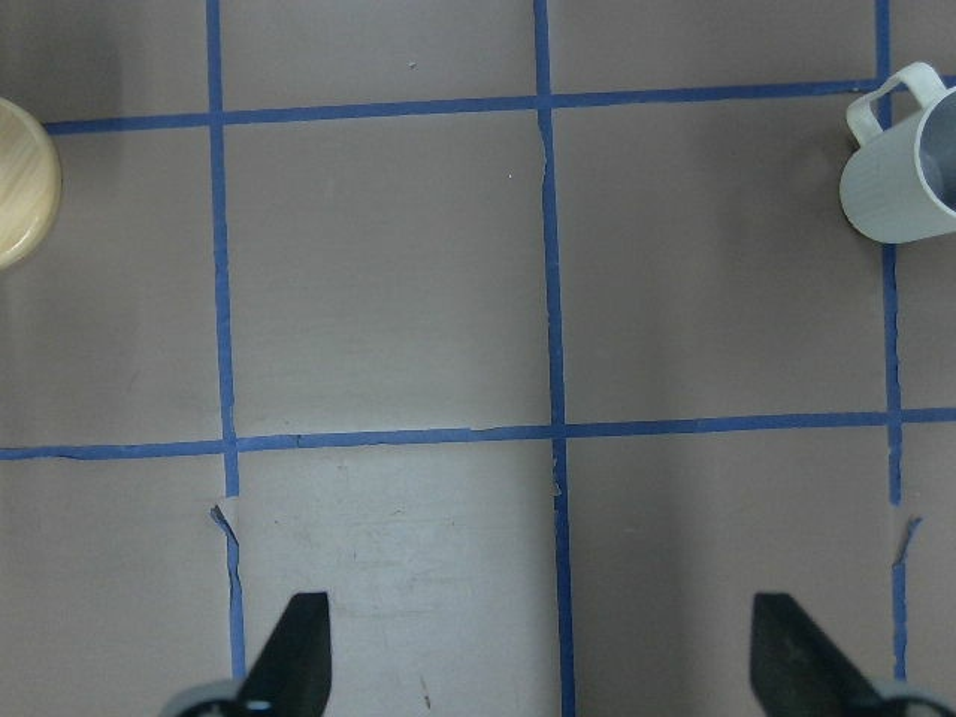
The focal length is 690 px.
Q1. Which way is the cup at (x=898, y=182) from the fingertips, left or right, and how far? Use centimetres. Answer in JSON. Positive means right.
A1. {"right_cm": 23.8}

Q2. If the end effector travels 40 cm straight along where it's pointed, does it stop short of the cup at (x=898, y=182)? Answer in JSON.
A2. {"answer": false}

